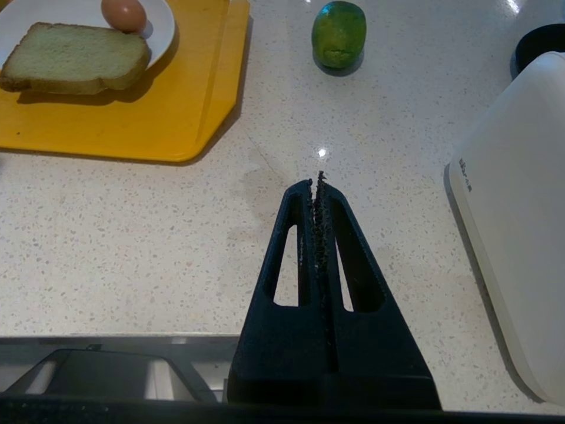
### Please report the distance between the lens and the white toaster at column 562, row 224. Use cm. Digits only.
24.6

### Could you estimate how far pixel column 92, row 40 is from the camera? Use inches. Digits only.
16.1

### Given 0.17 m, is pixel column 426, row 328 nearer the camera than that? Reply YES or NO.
NO

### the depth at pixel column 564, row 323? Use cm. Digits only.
24.9

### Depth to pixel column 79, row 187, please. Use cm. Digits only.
35.8

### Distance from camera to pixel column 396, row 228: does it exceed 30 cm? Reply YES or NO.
YES

